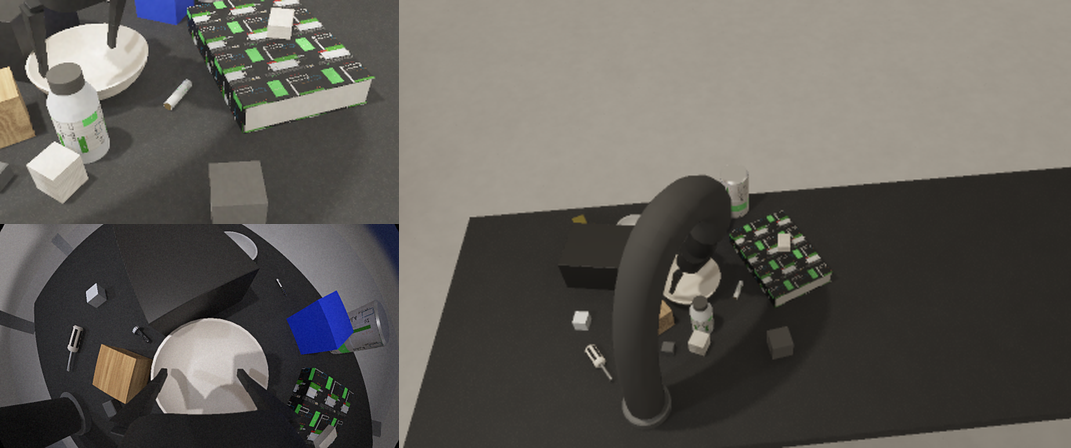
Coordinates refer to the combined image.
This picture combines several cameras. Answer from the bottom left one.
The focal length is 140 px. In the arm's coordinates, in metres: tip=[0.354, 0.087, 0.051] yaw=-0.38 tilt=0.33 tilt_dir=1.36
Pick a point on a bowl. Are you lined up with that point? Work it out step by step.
Bowl: pixel (208, 367)
Going straight down, the gripper lands at: (202, 371)
Offset right in the picture: about 0.007 m
Offset up in the picture: about 0.004 m
Picture right, in the arm's axes = (cos(yaw), sin(yaw)) = (cos(-0.38), sin(-0.38)) = (0.929, -0.371)
Picture up, in the arm's axes = (-sin(yaw), cos(yaw)) = (0.371, 0.929)
Move = offset right * picture right + offset up * picture up = 0.007 * (0.929, -0.371) + 0.004 * (0.371, 0.929) = (0.008, 0.001) m
Target = tip + move = (0.354, 0.087) + (0.008, 0.001) = (0.362, 0.088) m
Length of the move = sqrt(0.008^2 + 0.001^2) = 0.008 m
Lined up (within 0.02 m)? 0.008 < 0.02, so yes
